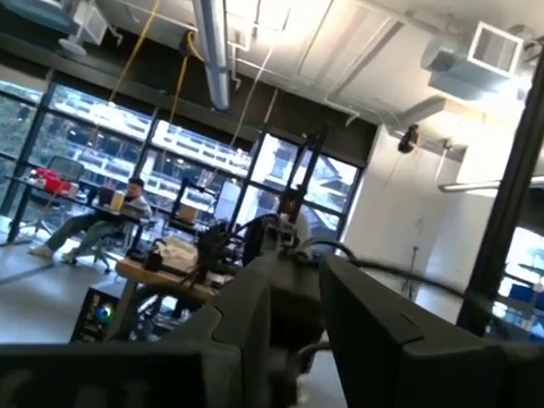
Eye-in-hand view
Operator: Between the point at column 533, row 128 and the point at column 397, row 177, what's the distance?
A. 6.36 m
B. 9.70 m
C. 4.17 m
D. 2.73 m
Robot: C.
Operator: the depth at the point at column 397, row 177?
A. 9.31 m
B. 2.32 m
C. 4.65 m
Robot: C.
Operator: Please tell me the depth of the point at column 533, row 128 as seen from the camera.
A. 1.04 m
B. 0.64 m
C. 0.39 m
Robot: B.
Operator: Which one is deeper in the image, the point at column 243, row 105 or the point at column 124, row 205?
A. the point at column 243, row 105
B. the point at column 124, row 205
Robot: A.
